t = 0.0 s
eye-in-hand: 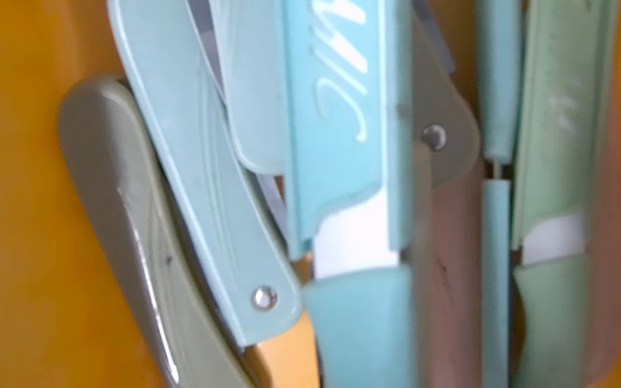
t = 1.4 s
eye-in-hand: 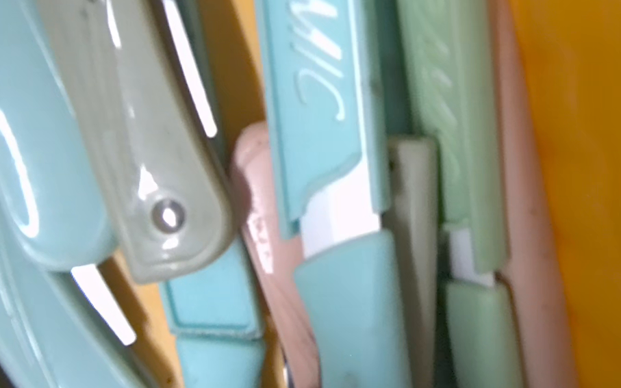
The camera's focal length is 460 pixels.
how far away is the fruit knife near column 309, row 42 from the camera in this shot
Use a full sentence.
The camera sees the fruit knife near column 309, row 42 at a depth of 0.071 meters.
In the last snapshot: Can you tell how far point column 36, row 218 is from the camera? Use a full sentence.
The distance from the camera to point column 36, row 218 is 0.088 meters.
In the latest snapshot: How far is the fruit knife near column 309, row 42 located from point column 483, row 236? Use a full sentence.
distance from the fruit knife near column 309, row 42 to point column 483, row 236 is roughly 0.040 meters
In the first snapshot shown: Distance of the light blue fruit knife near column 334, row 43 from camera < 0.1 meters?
yes
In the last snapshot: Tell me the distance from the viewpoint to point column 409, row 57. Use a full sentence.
The camera depth at point column 409, row 57 is 0.075 meters.
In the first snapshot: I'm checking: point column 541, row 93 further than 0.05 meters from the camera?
yes
